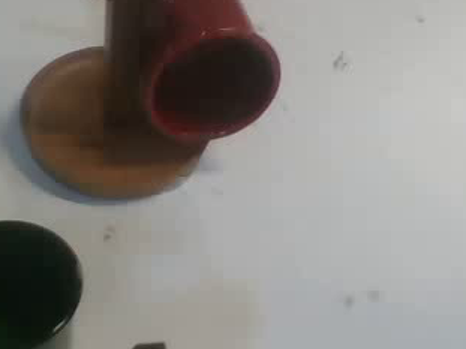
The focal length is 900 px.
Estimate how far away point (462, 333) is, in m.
0.643
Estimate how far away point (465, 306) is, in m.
0.658
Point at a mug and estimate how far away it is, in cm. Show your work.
Location: (210, 71)
Edge pixels: (145, 49), (277, 58)
Size in pixels = √((277 - 145)² + (58 - 49)²) = 132 px
Real size ≈ 9.1 cm
Distance from the camera = focal length · real size / size in pixels = 900 · 9.1 / 132 = 62.0 cm
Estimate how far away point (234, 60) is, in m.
0.663
